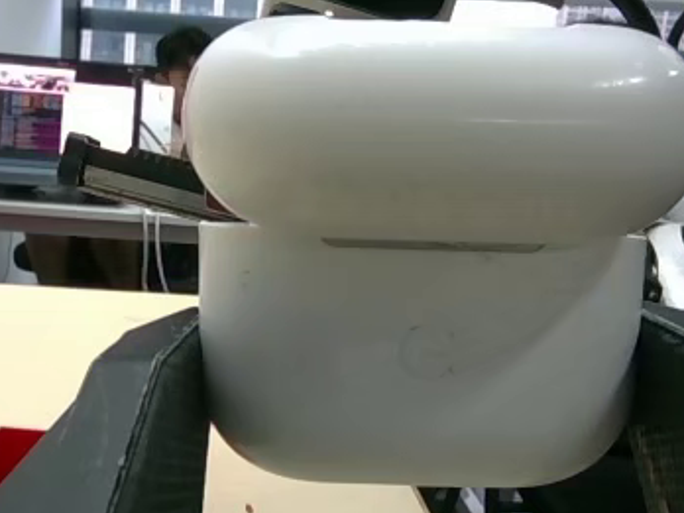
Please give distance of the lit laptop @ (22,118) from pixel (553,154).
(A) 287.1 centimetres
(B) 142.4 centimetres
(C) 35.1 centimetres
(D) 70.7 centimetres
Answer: (B) 142.4 centimetres
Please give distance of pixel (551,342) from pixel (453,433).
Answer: 1.5 centimetres.
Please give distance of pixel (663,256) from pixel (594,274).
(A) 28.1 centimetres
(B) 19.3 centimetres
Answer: (A) 28.1 centimetres
